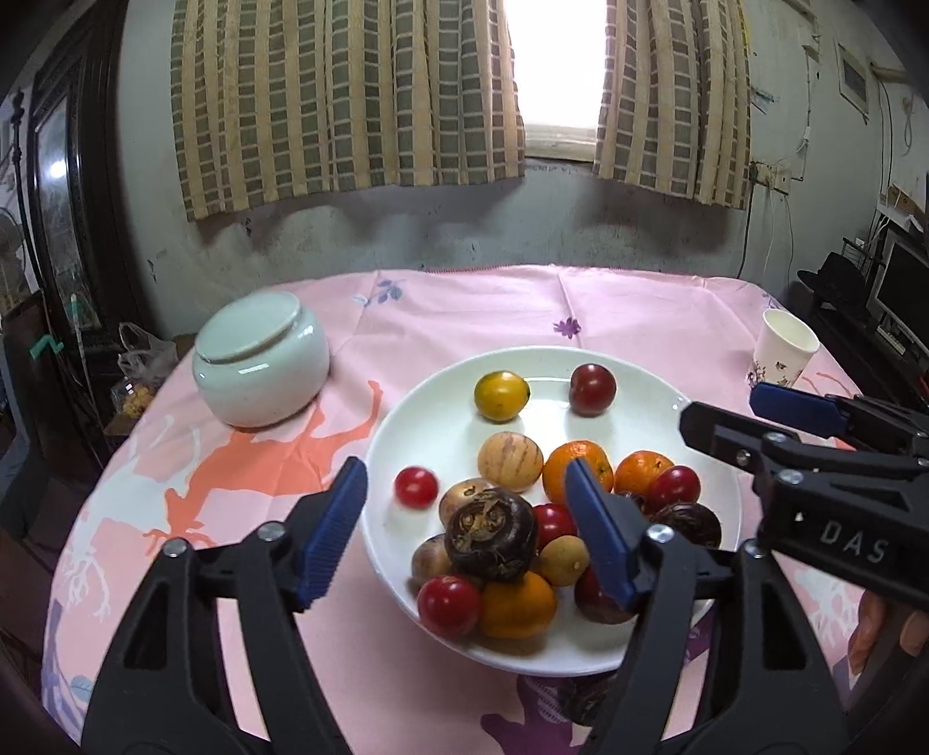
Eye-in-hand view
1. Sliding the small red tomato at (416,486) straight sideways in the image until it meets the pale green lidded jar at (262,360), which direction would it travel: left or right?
left
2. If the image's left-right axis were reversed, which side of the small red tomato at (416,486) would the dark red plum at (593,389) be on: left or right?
left
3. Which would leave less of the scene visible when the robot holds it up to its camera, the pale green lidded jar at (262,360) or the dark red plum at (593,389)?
the pale green lidded jar
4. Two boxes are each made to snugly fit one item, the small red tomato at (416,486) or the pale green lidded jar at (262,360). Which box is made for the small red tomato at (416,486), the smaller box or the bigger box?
the smaller box
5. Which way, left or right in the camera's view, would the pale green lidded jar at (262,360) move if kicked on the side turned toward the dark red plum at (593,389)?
left
